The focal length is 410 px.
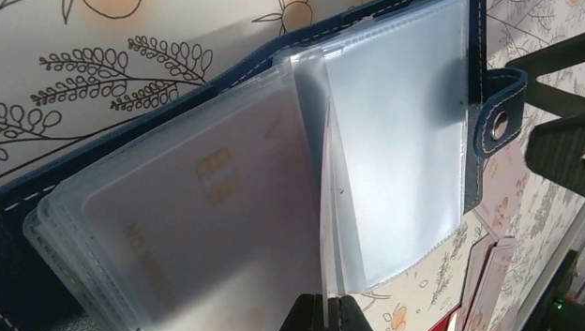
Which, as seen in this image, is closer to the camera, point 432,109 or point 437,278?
point 432,109

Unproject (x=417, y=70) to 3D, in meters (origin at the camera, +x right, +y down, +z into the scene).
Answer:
(0.039, -0.029, 0.123)

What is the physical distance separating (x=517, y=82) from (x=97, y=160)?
0.415ft

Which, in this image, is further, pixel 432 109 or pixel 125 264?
pixel 432 109

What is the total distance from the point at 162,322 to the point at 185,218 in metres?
0.025

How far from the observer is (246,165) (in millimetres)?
101

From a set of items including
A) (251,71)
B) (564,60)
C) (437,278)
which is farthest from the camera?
(437,278)

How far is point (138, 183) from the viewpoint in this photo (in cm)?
8.4

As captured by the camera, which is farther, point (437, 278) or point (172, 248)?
point (437, 278)

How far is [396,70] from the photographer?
0.119 m

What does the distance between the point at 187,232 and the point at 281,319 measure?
4.7cm

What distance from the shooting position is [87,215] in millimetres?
79

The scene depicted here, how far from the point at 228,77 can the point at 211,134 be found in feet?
0.051

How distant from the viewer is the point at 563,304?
1.483 feet

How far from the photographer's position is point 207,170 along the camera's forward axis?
9.4 cm

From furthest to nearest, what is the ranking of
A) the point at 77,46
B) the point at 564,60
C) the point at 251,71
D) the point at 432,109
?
the point at 564,60 > the point at 432,109 > the point at 251,71 > the point at 77,46

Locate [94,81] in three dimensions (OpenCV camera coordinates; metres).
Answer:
(-0.038, -0.016, 0.081)

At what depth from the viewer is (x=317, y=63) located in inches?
4.12

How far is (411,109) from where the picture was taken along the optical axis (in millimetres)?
128

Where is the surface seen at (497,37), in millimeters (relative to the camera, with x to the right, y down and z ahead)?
(103, -64, 196)

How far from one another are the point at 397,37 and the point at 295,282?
0.078m

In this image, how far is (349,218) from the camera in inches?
5.14

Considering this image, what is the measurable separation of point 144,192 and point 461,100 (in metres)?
0.110
